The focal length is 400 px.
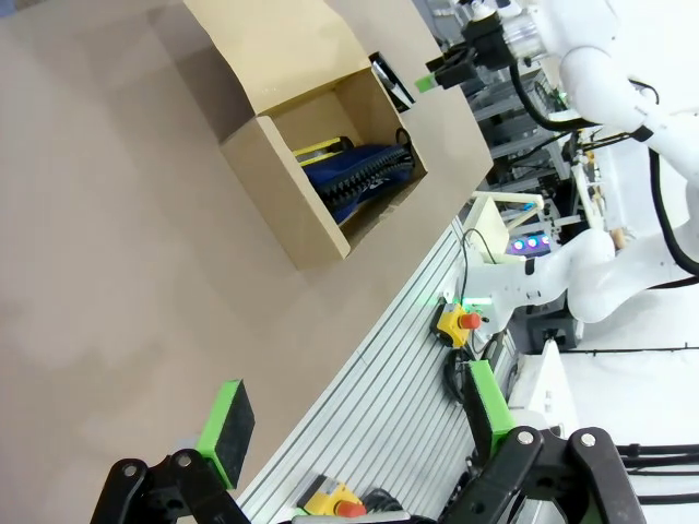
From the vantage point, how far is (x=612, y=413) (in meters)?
2.225

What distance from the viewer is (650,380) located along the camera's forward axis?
87.10 inches

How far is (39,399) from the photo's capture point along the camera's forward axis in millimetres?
261

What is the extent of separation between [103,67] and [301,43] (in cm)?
23.8

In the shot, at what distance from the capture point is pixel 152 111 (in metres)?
0.374

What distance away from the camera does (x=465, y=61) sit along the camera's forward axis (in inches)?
20.93

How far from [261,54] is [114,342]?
33.4 centimetres

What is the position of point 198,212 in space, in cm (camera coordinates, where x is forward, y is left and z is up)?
(40.6, 16.6, 6.0)

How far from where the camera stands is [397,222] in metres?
0.650

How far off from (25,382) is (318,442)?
491 mm

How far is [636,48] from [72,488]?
162.39 inches

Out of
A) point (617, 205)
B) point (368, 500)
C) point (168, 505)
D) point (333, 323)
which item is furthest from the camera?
point (617, 205)

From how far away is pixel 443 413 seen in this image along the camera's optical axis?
35.95 inches

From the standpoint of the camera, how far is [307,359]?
485 millimetres

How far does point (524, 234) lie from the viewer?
8.843ft

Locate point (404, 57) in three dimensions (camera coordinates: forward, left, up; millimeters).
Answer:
(751, -113, 443)

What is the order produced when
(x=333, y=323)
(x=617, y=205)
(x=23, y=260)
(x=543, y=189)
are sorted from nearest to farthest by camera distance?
(x=23, y=260), (x=333, y=323), (x=617, y=205), (x=543, y=189)

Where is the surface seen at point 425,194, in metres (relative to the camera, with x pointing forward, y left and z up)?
(0.724, -0.139, 0.136)

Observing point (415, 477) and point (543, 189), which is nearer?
point (415, 477)

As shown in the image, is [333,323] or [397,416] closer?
[333,323]

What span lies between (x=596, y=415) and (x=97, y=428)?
9.690ft

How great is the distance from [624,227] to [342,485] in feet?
7.720

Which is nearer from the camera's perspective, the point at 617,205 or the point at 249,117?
the point at 249,117
